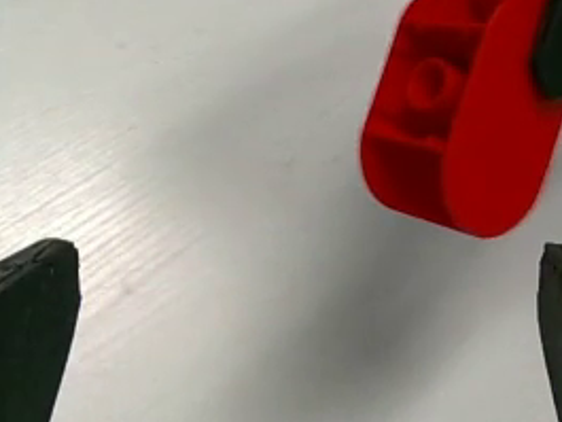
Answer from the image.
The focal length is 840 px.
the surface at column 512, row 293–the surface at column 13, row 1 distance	0.291 meters
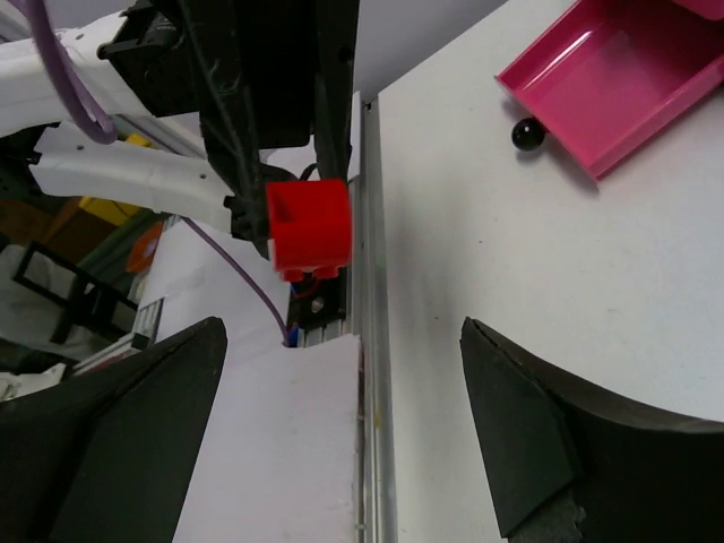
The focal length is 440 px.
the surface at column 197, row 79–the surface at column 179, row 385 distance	0.163 meters
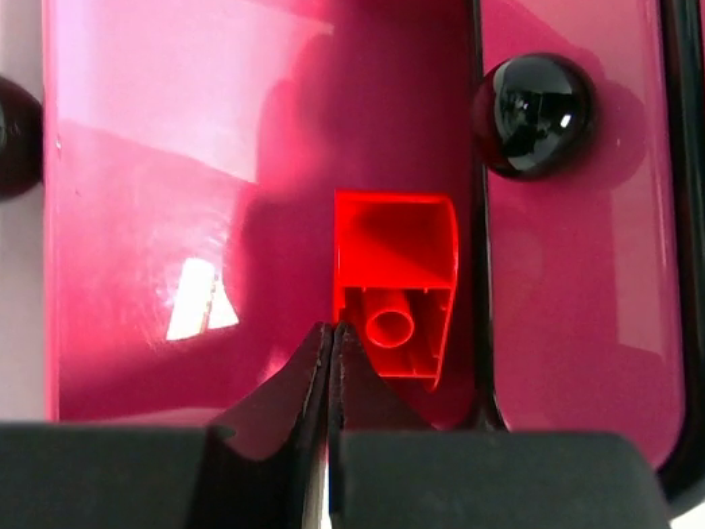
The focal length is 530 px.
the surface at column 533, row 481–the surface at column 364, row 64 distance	0.193 meters
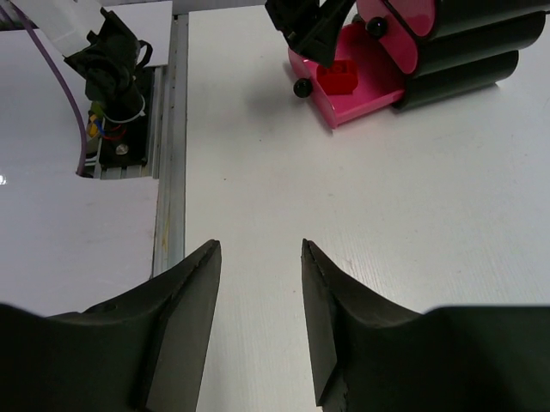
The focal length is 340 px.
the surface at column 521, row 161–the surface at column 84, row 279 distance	0.625 meters
